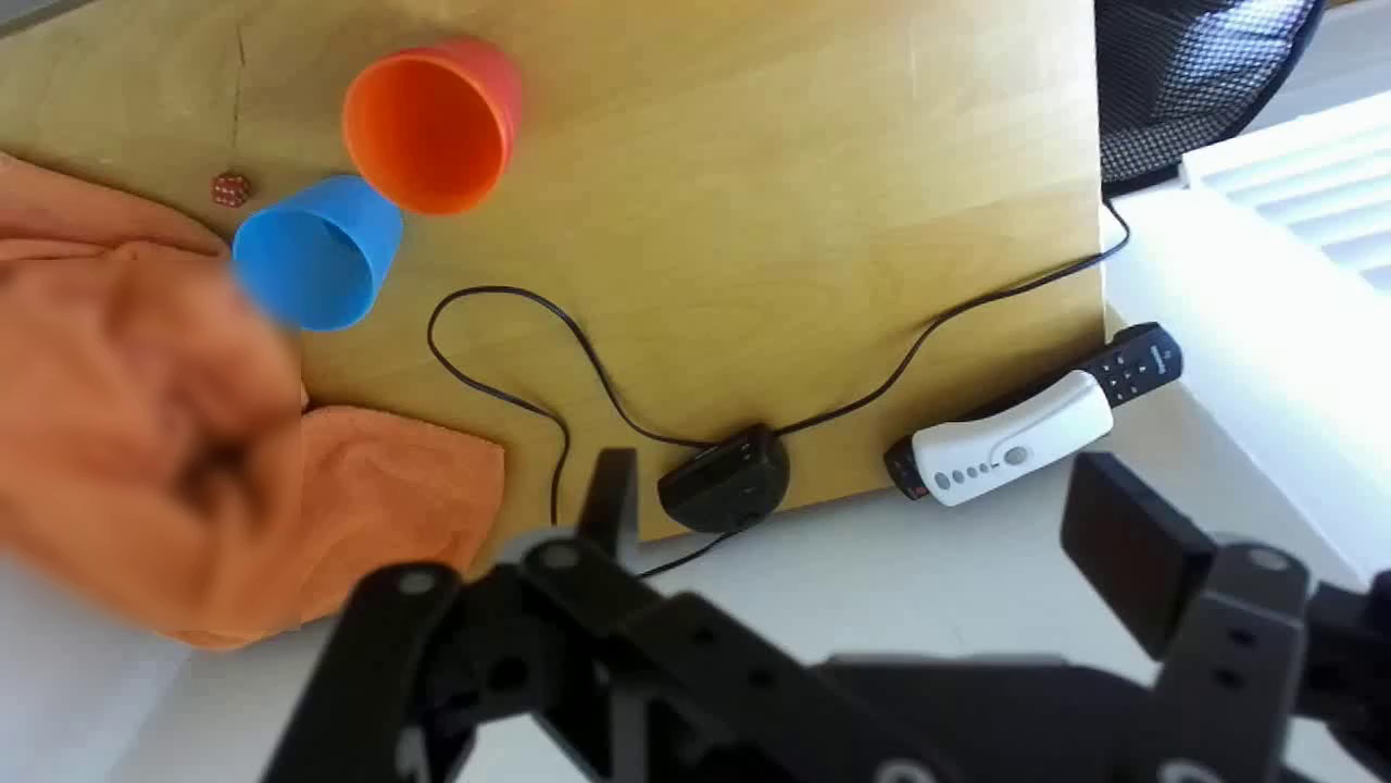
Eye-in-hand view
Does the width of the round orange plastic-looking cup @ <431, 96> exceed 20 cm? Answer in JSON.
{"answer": false}

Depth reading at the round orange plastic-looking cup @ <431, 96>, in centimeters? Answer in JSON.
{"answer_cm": 45.0}

